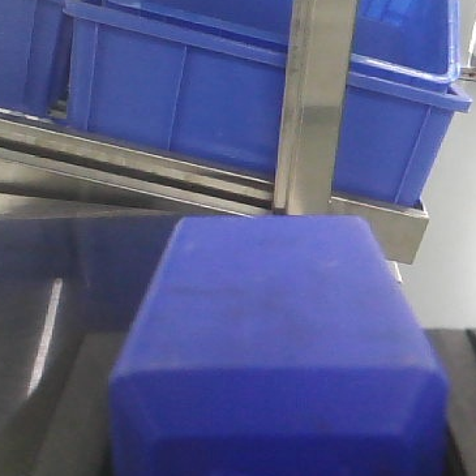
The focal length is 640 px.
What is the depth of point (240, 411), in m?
0.073
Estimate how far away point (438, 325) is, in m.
1.831
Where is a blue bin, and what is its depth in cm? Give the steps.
Location: (279, 380)
Opposite edges: (111, 374), (444, 374)
Span in pixels = 444 - 111 = 333 px
Real span ~ 3.8 cm
Distance = focal length * real span / span in pixels = 640 * 3.8 / 333 = 7.3 cm
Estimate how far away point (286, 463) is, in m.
0.074
